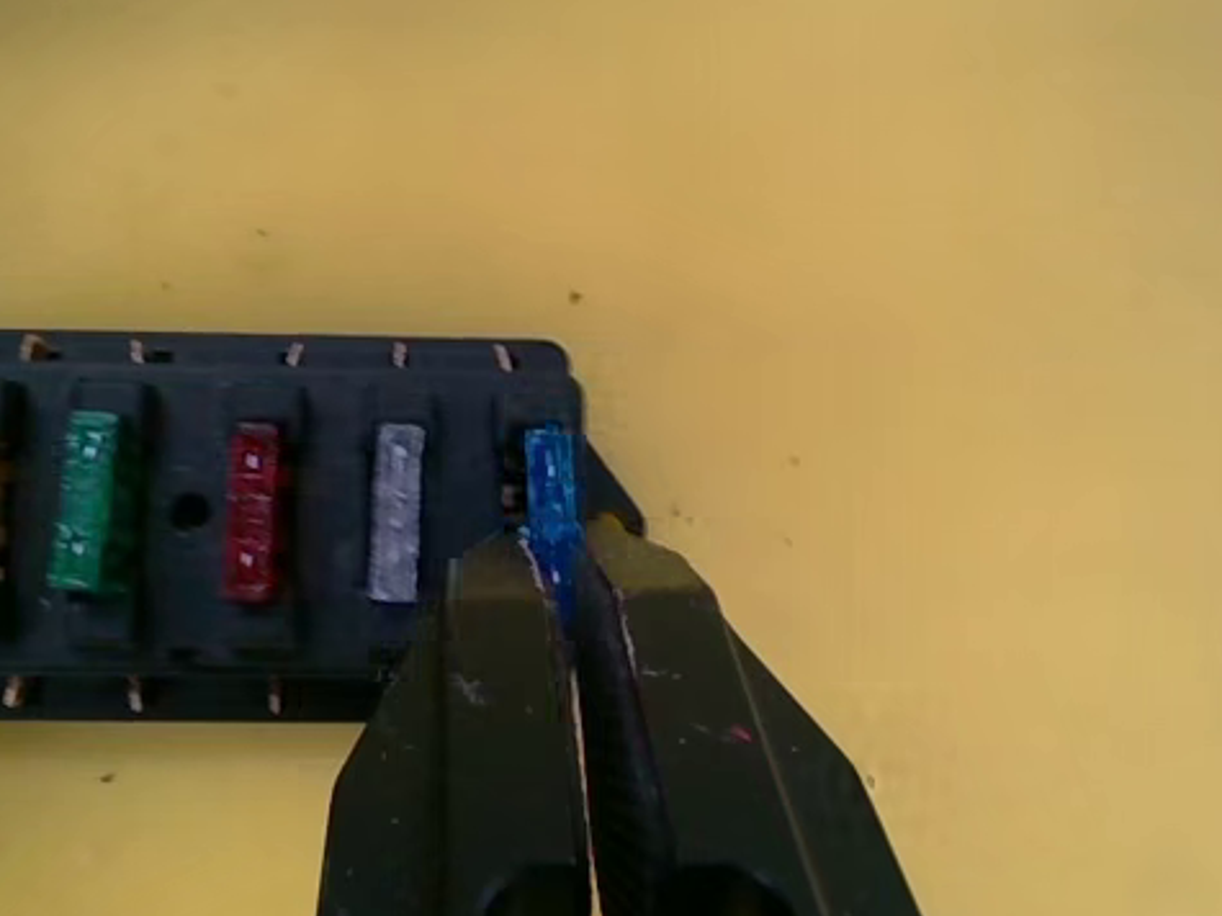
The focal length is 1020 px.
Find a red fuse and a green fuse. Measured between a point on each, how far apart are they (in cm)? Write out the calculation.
Red fuse: pixel (253, 541), depth ≈ 11.4 cm
Green fuse: pixel (93, 539), depth ≈ 11.2 cm
Difference in the image plane ≈ 1.7 cm
Depth difference = 11.4 - 11.2 = 0.2 cm
Total distance = √(difference in the image plane² + depth difference²) = √(1.7² + 0.2²) = 1.7 cm
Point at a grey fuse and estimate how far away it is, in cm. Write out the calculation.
Pixel: (397, 477)
Opposite edges: (392, 600), (400, 425)
Apparent size = √((400 - 392)² + (600 - 425)²) = 175 px
True size ≈ 2.0 cm
Distance = focal length × true size / apparent size = 1020 × 2.0 / 175 = 11.7 cm
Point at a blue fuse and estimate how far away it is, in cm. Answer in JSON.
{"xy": [551, 456], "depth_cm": 11.5}
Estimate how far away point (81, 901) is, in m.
0.14
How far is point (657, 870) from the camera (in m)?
0.06
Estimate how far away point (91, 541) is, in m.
0.11
